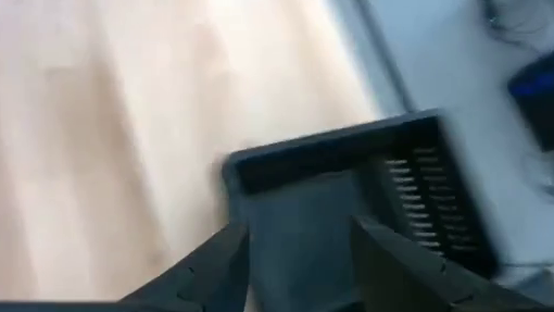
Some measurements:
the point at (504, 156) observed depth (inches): 73
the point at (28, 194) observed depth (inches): 12
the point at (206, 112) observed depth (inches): 16
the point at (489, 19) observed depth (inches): 88
